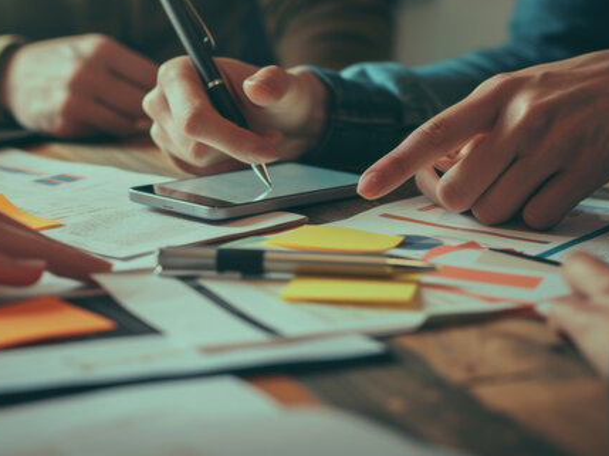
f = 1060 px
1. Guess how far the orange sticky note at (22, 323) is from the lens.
~431 millimetres
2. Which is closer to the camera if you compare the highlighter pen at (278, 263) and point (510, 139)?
the highlighter pen at (278, 263)
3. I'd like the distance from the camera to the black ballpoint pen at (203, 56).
~676 millimetres
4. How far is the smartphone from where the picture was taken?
~619 millimetres
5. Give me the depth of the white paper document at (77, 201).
~629 millimetres
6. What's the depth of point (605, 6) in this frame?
~872 millimetres
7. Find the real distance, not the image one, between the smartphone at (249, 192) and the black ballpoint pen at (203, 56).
~108 millimetres
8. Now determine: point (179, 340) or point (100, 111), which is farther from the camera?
point (100, 111)
